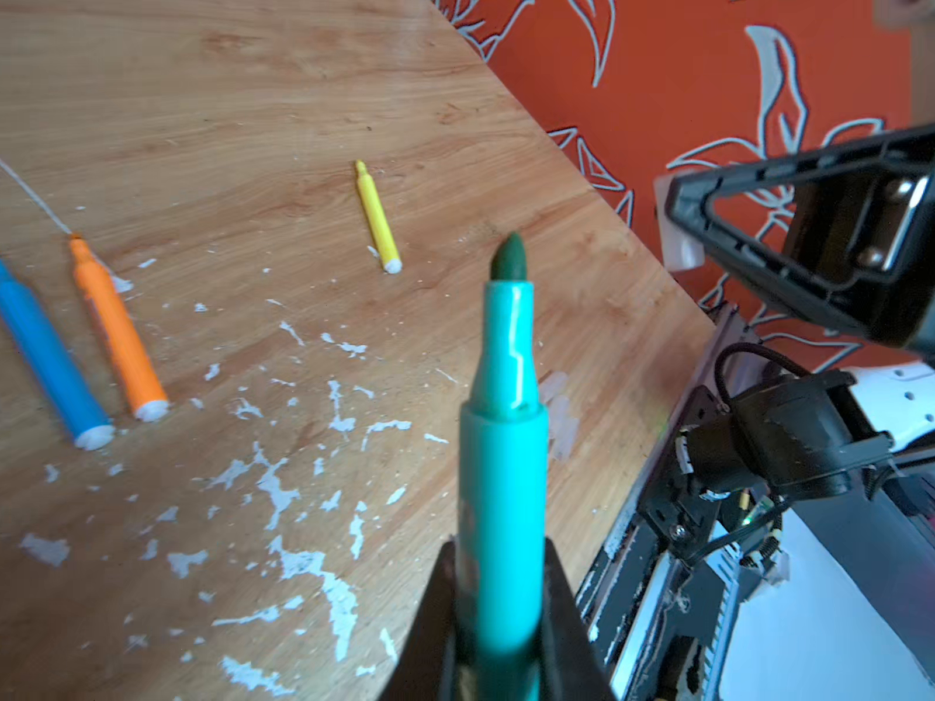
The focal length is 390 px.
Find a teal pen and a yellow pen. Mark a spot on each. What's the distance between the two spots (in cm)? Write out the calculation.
Teal pen: at (504, 417), depth ≈ 6.1 cm
Yellow pen: at (367, 191), depth ≈ 36.2 cm
Gap across the image ≈ 17.8 cm
Depth gap = 36.2 - 6.1 = 30.1 cm
Distance = √(gap across the image² + depth gap²) = √(17.8² + 30.1²) = 35.0 cm
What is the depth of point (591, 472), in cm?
34.6
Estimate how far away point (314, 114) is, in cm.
39.1
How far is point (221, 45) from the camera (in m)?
0.377
